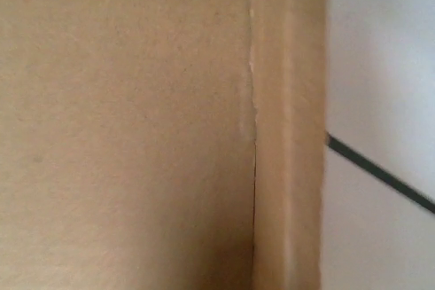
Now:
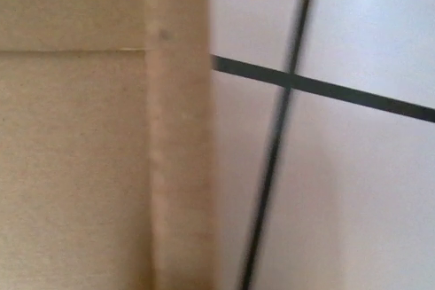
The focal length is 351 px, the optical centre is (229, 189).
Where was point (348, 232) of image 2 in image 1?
out of view
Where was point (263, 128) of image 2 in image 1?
out of view
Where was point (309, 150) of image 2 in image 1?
out of view
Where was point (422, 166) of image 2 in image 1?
out of view
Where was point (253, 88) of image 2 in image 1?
out of view
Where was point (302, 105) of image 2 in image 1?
out of view
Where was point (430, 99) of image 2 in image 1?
out of view
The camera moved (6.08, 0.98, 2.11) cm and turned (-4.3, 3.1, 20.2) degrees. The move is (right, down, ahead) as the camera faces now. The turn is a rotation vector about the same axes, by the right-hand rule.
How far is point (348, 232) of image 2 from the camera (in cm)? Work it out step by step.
Match in image 1: out of view, so can't triangulate
Depth by eye: about 10.0 cm
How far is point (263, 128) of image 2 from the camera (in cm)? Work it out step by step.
Match in image 1: out of view, so can't triangulate
Depth by eye: about 9.7 cm
